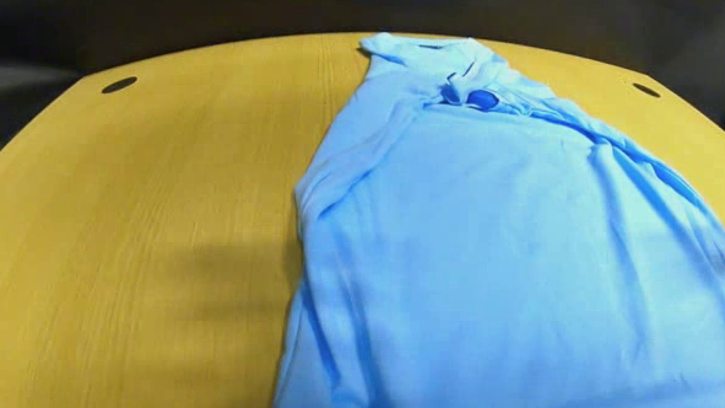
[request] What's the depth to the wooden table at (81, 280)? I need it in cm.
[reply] About 17.9 cm.
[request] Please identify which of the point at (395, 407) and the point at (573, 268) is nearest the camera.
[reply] The point at (395, 407).
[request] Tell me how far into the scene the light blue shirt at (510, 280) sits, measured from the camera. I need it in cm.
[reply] About 17.5 cm.
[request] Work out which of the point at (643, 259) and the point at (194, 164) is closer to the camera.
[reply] The point at (643, 259).
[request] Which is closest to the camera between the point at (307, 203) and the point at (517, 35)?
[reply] The point at (307, 203).
